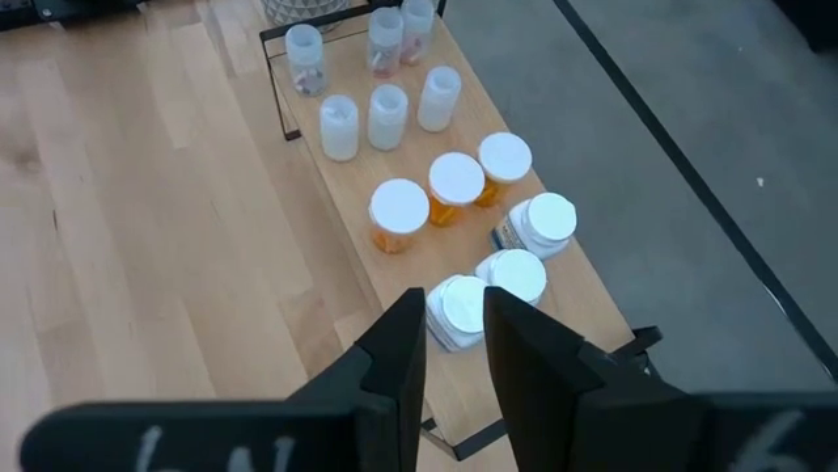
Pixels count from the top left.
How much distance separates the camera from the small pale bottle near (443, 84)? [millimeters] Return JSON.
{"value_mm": 384}
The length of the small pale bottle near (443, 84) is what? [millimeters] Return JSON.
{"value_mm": 61}
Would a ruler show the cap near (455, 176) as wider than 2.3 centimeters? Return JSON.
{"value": true}
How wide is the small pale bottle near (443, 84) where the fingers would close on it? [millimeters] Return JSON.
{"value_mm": 33}
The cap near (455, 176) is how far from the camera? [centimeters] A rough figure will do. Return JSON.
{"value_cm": 34}
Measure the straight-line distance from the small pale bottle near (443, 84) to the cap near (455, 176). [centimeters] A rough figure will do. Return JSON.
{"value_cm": 10}
